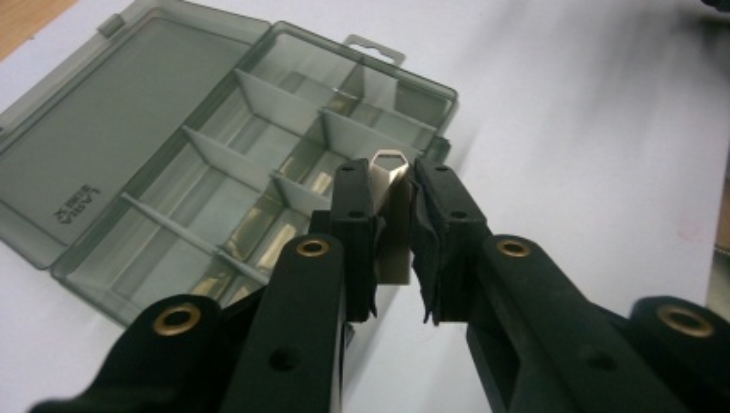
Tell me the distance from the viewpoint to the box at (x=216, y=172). Looks like 24.4 centimetres.
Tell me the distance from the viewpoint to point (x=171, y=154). Looks like 21.8 centimetres.
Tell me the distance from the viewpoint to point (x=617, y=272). Looks like 21.5 centimetres.
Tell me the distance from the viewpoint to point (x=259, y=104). Looks like 24.8 centimetres.
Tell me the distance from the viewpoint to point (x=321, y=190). Looks like 23.7 centimetres.
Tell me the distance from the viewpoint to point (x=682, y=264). Looks like 21.7 centimetres.
